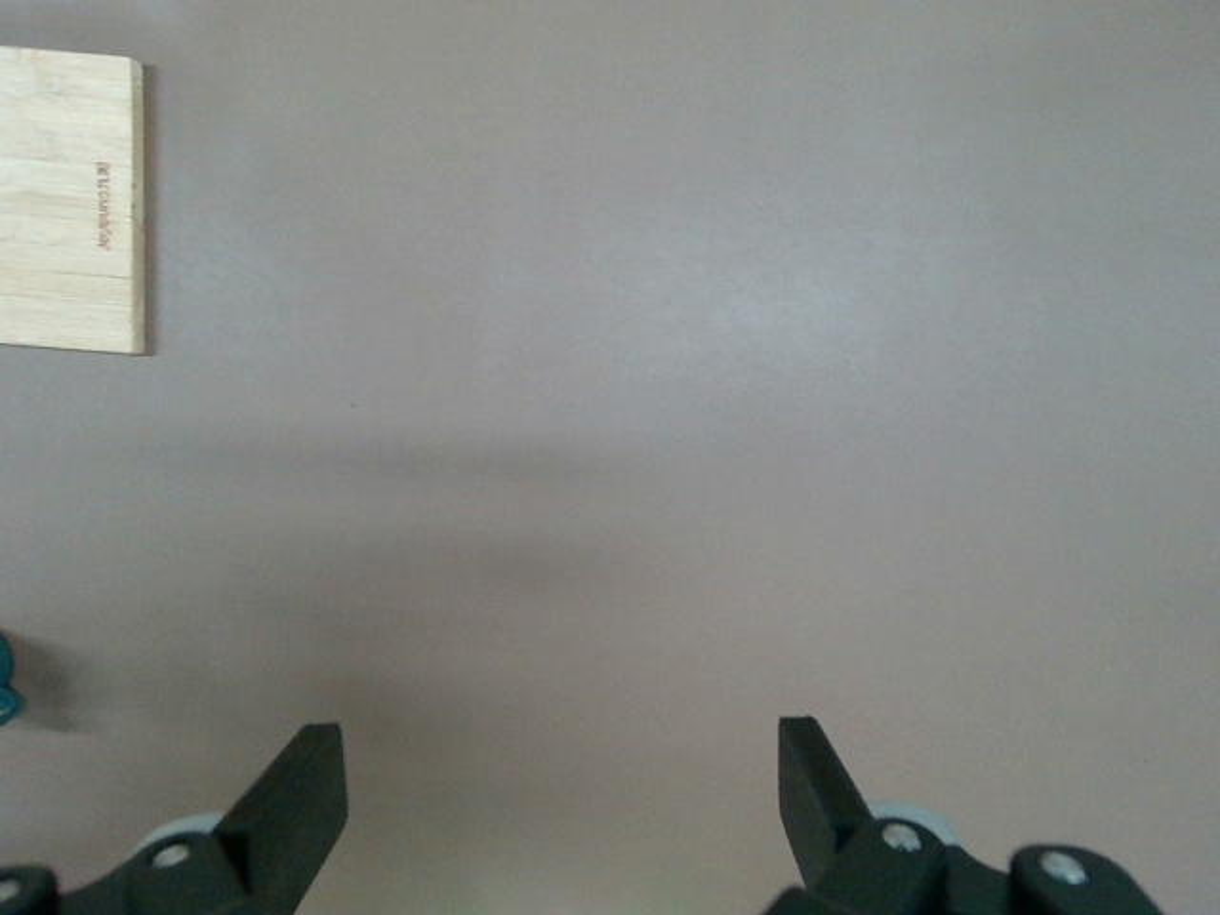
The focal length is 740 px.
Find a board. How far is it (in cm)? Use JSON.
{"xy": [69, 105], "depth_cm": 59.1}
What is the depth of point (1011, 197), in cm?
59.9
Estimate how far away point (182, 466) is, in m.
0.65
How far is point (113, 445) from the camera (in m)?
0.65
